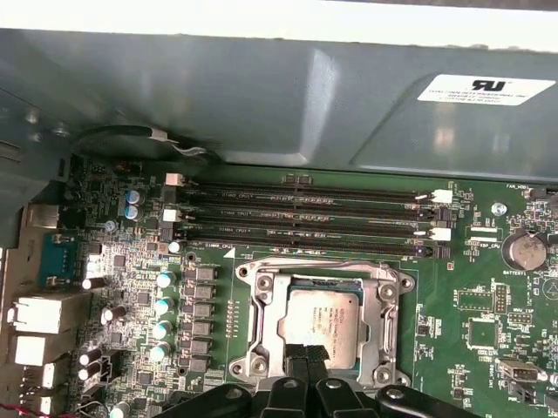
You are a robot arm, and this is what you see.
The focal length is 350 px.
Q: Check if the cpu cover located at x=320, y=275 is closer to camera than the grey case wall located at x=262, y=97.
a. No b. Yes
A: a. No
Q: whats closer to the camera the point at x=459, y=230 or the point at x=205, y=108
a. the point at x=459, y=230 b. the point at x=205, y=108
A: b. the point at x=205, y=108
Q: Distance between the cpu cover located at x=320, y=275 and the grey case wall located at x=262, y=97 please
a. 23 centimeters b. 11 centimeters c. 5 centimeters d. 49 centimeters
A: b. 11 centimeters
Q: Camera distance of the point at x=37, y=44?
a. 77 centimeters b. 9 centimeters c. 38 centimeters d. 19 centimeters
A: b. 9 centimeters
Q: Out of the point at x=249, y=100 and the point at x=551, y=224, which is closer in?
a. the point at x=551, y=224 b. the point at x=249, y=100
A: b. the point at x=249, y=100
